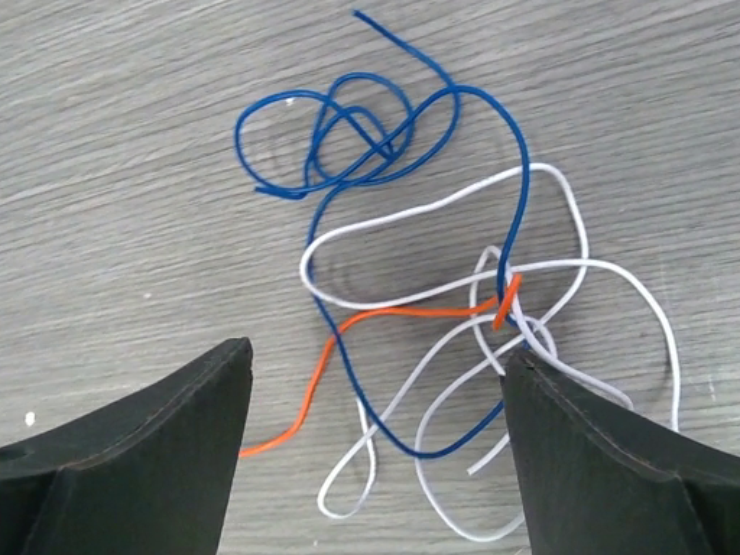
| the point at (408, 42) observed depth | 181 millimetres |
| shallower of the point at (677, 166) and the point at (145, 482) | the point at (145, 482) |
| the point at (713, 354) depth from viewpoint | 160 millimetres |
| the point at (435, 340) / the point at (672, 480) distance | 122 millimetres |
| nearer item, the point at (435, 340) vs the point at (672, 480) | the point at (672, 480) |
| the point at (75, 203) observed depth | 224 millimetres |
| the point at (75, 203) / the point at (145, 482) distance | 171 millimetres |
